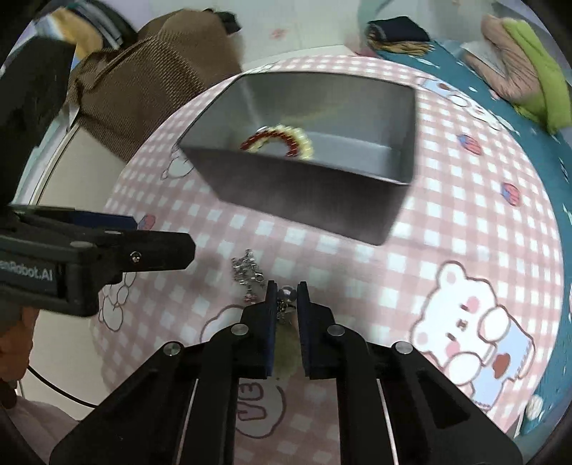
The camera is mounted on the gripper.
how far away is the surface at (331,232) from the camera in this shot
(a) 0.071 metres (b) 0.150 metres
(b) 0.150 metres
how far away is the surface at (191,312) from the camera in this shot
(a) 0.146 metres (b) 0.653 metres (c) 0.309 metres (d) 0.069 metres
(a) 0.146 metres
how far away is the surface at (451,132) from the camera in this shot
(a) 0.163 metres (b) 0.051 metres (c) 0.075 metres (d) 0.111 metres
(a) 0.163 metres
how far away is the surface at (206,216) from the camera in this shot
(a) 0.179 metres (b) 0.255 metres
(a) 0.179 metres
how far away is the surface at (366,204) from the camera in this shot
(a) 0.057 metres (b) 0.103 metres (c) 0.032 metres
(b) 0.103 metres
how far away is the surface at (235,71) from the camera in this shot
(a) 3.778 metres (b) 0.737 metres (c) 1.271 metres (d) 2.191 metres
(b) 0.737 metres
